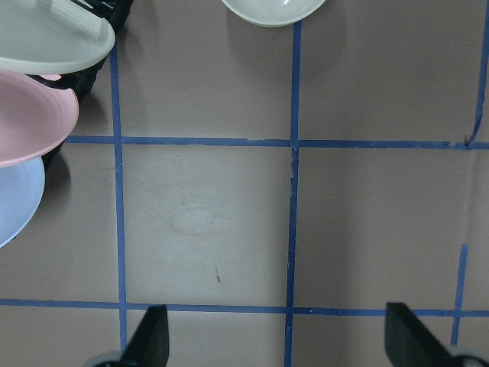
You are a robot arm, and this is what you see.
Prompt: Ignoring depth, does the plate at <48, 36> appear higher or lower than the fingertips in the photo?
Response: The plate at <48, 36> is higher in the photo.

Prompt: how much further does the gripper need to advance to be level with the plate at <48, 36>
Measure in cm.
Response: Approx. 26.1 cm.

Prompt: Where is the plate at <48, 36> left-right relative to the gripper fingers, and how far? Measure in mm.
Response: Roughly 238 mm left.

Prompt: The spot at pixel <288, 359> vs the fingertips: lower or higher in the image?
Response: In the image, the spot at pixel <288, 359> appears lower than the fingertips.

